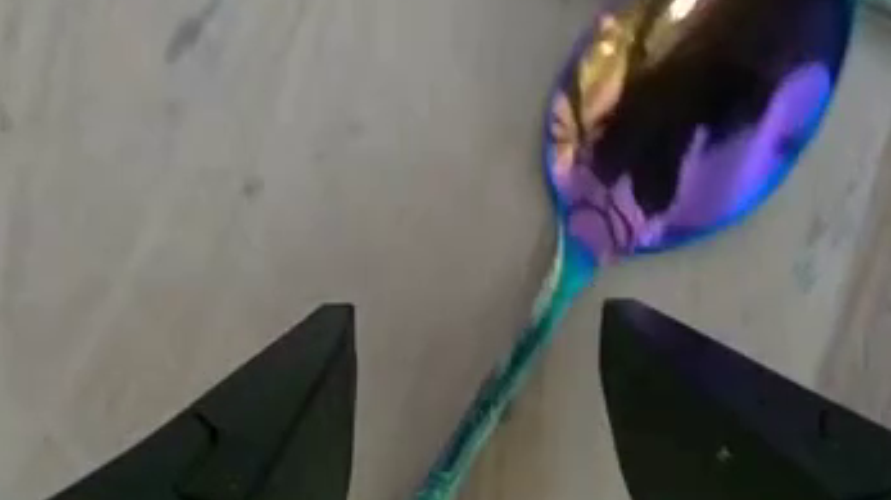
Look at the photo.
Prompt: How far does the iridescent spoon at (694, 85) lie from the point of view of this shot? I need it in centimetres. Number only.
Response: 10.9

Prompt: The iridescent spoon at (694, 85), left of the hand or right of it?
Response: right

